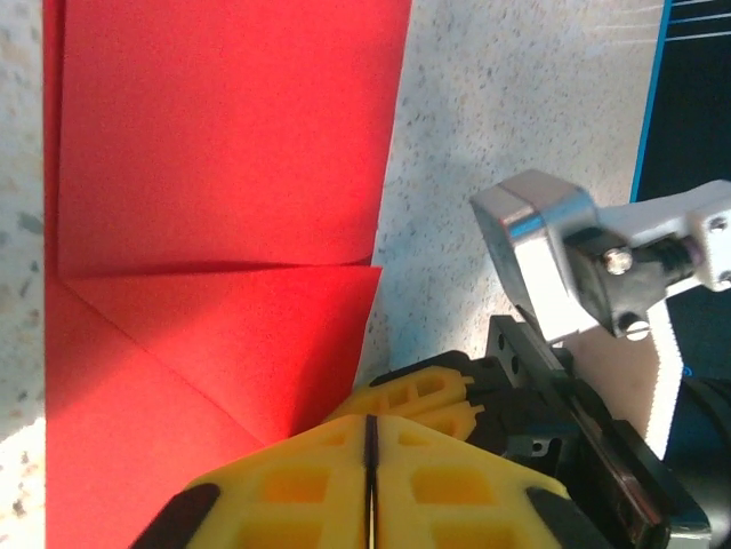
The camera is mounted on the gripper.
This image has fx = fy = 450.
### What's the depth to the spot at (252,427) (m)?
0.136 m

### What's the depth to the spot at (128,264) (m)?
0.098 m

### What's the depth to the spot at (544,105) (m)?
0.263 m

### What's the depth to the spot at (398,114) (m)?
0.159 m

### What's the depth to the spot at (572,219) (m)?
0.112 m

### What's the depth to the spot at (519,114) (m)?
0.239 m

### Camera distance of the spot at (1,243) (m)?
0.080 m

